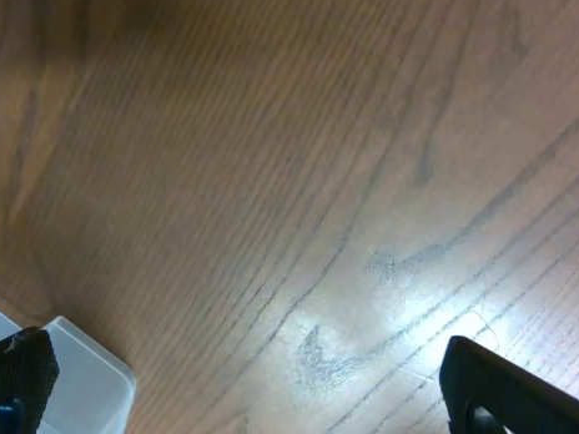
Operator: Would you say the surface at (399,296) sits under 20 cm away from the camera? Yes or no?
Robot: No.
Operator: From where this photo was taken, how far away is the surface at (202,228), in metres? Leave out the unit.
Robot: 0.223
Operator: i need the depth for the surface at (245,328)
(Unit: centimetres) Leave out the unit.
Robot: 23.8
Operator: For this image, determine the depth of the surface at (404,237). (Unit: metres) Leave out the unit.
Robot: 0.231
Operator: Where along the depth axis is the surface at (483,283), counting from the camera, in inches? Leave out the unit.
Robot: 9.4
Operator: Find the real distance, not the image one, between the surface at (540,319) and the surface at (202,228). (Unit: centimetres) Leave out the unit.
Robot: 19.9
